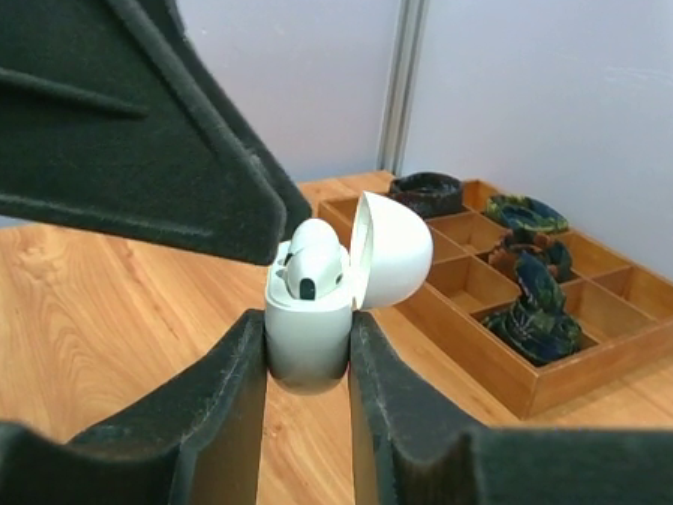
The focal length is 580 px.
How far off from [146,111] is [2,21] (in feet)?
0.100

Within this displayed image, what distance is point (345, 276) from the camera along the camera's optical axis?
0.438 ft

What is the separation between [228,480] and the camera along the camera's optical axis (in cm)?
9.0

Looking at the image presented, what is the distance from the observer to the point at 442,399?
9.0 cm

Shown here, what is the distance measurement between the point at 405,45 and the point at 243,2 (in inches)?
10.56

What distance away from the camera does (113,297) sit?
56.7cm

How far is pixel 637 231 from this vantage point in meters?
0.653

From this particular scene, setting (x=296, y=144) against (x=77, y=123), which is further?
(x=296, y=144)

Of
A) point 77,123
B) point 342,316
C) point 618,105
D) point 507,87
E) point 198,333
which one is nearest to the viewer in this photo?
point 77,123

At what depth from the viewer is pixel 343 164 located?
0.942m

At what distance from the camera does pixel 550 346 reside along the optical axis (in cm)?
47.8

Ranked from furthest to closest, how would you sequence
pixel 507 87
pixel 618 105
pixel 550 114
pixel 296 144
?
pixel 296 144, pixel 507 87, pixel 550 114, pixel 618 105

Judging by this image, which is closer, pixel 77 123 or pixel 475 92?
pixel 77 123

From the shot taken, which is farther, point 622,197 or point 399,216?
point 622,197

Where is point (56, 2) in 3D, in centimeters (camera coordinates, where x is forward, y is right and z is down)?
(10.5, -5.1, -4.6)

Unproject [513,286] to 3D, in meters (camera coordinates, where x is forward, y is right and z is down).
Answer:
(0.574, 0.174, 0.034)

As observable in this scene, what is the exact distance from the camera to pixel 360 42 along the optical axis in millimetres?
855

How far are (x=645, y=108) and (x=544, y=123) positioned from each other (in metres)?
0.130

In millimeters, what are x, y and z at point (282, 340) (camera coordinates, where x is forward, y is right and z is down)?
(128, -12, 19)

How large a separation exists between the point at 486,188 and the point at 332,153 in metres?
0.250

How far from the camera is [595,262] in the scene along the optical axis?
0.666 m

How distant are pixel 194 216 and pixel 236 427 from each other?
4.0 centimetres

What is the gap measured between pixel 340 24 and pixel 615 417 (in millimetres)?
613
